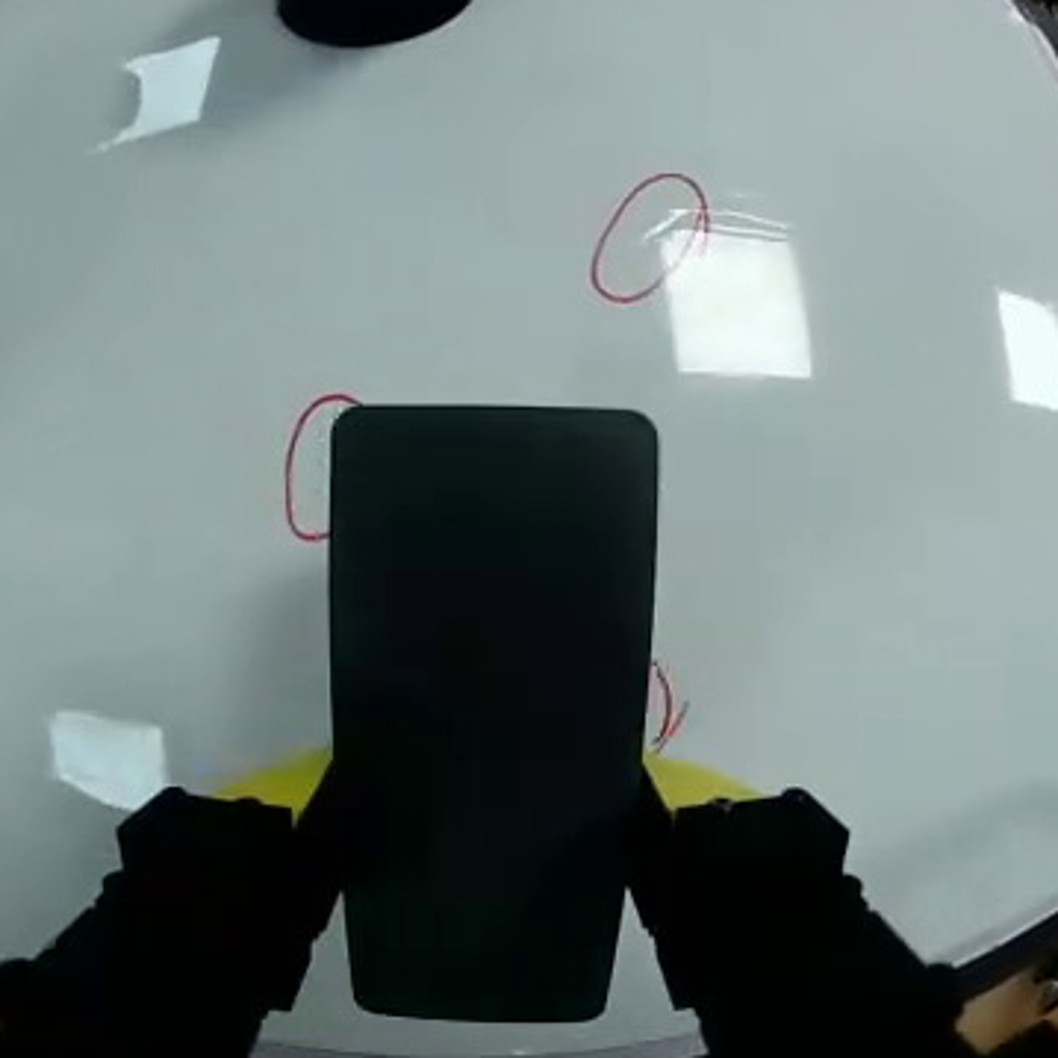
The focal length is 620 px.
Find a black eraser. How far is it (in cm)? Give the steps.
Position in the image: (493, 611)
Endpoints: (330, 706), (642, 719)
Apparent size = sqrt((642 - 330)**2 + (719 - 706)**2) = 312 px
True size ~ 4.6 cm
Distance = focal length * true size / apparent size = 620 * 4.6 / 312 = 9.1 cm
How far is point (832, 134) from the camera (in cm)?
18.0
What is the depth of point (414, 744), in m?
0.09
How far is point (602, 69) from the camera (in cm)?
18.1
